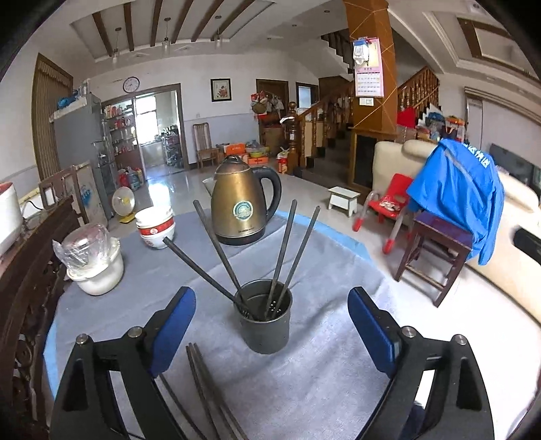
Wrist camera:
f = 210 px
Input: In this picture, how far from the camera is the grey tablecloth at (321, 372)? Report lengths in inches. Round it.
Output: around 10 in
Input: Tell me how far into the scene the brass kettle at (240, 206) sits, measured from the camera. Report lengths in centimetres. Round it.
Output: around 52 cm
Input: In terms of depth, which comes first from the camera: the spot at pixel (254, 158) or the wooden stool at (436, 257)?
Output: the wooden stool at (436, 257)
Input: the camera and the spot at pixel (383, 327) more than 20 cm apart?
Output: no
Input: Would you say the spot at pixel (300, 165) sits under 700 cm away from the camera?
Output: yes
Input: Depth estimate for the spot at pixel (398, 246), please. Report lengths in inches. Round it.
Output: around 58 in
